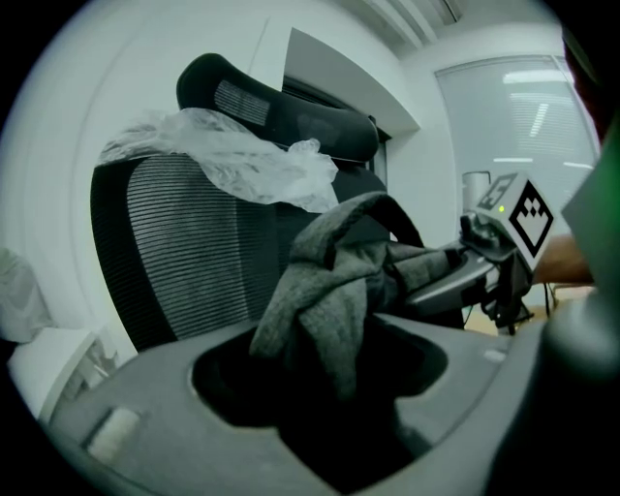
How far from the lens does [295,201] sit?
0.649ft

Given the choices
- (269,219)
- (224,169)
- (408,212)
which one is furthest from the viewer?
(408,212)

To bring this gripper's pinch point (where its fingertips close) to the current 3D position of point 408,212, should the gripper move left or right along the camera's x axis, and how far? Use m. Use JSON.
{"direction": "right", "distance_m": 0.888}

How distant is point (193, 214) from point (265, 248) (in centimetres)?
9.3

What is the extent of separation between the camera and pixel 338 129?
259 mm

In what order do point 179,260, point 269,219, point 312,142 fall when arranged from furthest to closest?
point 312,142 > point 269,219 > point 179,260

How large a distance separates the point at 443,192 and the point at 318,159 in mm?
1329

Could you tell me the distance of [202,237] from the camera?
0.135 meters

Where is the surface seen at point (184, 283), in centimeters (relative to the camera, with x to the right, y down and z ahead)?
(-13.8, 3.9, 12.2)

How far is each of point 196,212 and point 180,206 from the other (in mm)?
18

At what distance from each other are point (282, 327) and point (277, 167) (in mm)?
196

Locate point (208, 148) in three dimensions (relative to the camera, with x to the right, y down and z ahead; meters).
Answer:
(-0.120, -0.110, 0.125)

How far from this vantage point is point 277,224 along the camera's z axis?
18.9 centimetres

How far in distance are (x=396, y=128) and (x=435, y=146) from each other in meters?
0.394

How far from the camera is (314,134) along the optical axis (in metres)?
0.242

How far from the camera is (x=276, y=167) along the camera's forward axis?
18.5 cm

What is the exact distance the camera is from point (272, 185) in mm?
179

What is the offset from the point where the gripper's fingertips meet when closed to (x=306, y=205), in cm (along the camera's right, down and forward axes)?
(-2.0, -11.4, 10.3)

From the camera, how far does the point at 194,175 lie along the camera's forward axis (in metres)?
0.127

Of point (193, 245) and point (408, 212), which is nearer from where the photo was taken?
point (193, 245)

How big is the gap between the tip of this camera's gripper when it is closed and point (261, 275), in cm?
10.1

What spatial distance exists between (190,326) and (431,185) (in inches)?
62.59

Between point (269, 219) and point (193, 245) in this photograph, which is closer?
point (193, 245)

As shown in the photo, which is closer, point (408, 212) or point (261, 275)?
point (261, 275)

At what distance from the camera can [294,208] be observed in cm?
20.4

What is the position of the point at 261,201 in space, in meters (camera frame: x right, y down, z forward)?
(-0.066, -0.054, 0.168)
